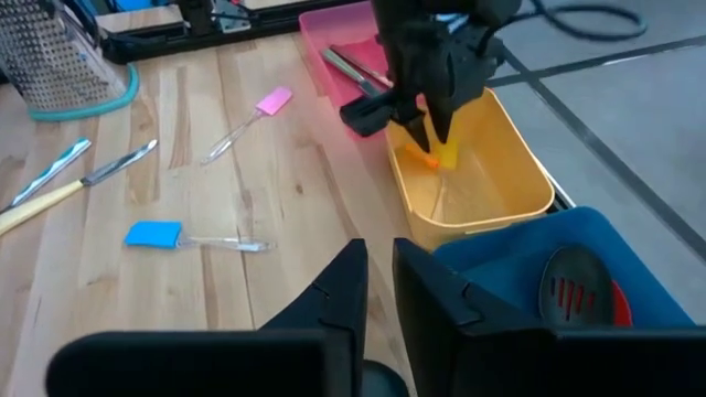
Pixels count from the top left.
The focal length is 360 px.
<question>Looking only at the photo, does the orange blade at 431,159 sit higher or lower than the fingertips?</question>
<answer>higher</answer>
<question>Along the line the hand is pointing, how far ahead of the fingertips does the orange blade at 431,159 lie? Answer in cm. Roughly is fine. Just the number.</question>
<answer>37</answer>
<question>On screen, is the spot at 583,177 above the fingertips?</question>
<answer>yes</answer>
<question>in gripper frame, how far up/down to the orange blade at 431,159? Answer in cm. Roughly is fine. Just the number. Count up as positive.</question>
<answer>-7</answer>
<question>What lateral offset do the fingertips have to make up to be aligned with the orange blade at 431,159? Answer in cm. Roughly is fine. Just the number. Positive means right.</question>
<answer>10</answer>
